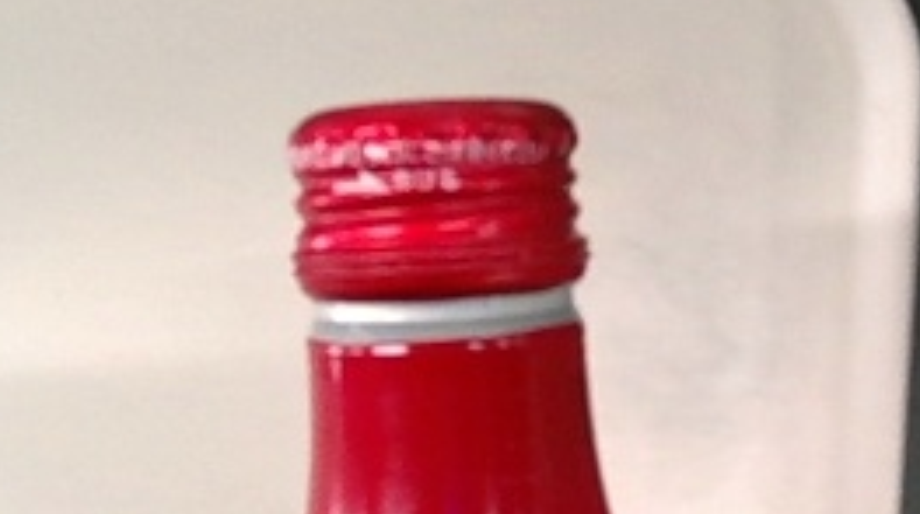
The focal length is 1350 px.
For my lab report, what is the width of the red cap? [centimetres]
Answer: In reality, the red cap is 1.6cm wide.
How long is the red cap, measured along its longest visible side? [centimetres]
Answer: Measured along its longest side, the red cap is about 2.4cm.
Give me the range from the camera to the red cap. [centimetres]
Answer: From the viewpoint of this photo, the red cap is 11.2cm away.
